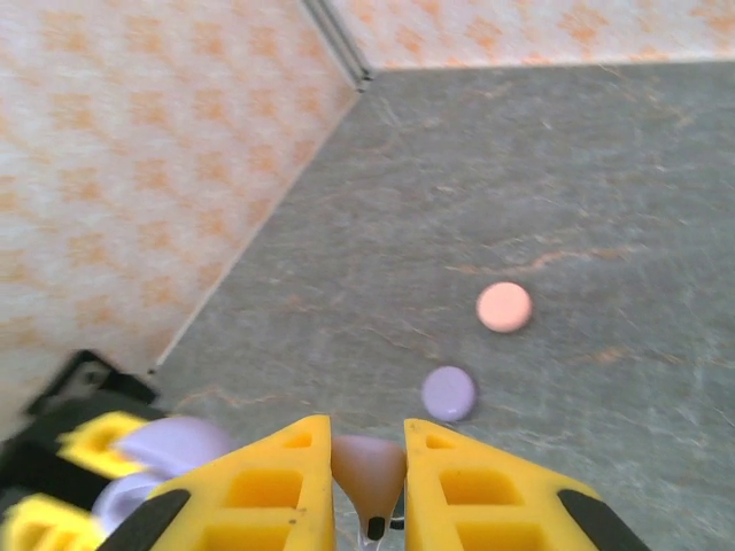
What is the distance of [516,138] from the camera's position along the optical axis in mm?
548

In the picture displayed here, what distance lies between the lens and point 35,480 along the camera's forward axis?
173mm

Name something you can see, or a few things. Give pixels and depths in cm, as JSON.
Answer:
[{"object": "pink round case", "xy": [504, 305], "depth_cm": 41.7}]

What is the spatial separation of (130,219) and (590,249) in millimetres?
629

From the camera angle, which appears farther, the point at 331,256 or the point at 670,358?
the point at 331,256

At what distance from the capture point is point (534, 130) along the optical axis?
540 millimetres

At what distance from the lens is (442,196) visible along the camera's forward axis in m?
0.559

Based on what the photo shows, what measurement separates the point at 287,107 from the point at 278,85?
0.040 metres

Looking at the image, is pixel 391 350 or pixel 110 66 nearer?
pixel 391 350

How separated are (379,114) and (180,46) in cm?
31.3

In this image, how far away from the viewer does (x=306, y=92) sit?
819 millimetres

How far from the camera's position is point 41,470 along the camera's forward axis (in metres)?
0.176

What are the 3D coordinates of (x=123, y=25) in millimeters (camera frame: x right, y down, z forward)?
(-337, -333, 602)

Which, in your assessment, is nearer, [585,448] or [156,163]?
[585,448]

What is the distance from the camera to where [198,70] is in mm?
683

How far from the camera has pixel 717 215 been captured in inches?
14.99

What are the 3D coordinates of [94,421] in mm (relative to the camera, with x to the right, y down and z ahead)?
(-107, 58, 171)

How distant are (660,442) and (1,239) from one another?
0.751 meters
